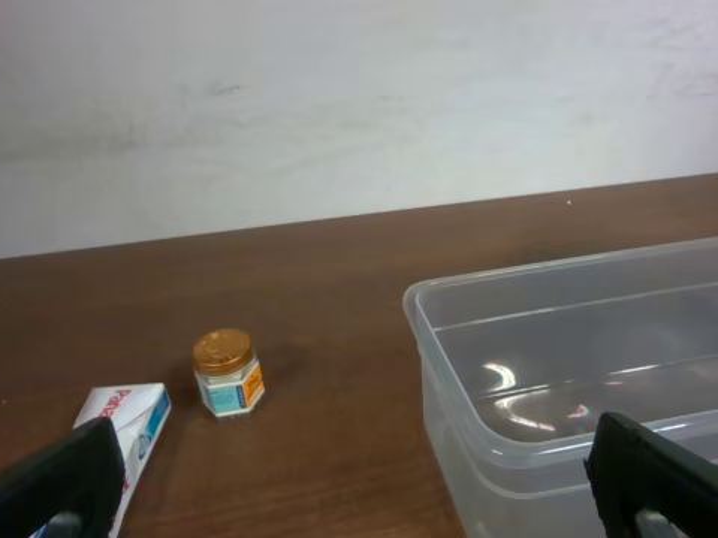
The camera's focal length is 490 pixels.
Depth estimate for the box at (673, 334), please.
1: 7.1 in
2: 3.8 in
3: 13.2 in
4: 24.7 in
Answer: 3
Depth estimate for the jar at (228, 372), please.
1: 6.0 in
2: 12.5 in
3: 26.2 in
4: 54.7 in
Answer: 2
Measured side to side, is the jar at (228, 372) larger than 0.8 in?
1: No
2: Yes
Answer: 2
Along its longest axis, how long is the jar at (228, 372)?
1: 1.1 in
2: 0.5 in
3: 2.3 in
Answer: 3
